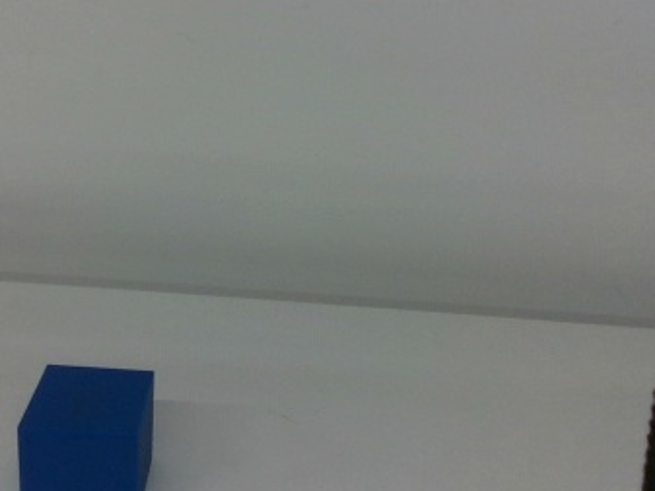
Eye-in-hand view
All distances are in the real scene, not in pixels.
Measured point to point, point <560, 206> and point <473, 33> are 6 inches apart.
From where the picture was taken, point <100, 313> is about 22 inches away.
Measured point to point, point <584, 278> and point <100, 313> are 14 inches apart.
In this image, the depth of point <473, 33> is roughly 24 inches.
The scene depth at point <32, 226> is 25 inches.
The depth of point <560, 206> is 26 inches.
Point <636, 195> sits 26 inches from the camera.
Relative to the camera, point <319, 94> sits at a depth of 24 inches.
